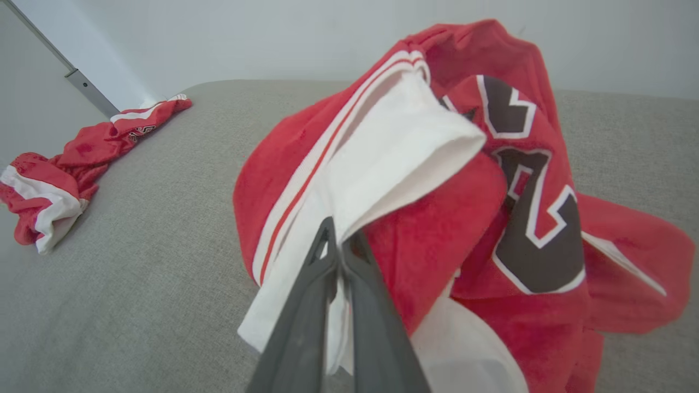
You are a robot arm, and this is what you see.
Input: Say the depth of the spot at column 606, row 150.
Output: 17.8 centimeters.
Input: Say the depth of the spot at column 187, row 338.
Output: 18.2 centimeters.
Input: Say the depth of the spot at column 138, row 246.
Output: 24.9 centimeters.
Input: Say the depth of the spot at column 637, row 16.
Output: 28.3 centimeters.
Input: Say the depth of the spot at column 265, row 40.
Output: 53.8 centimeters.
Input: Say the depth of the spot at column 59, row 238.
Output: 29.3 centimeters.
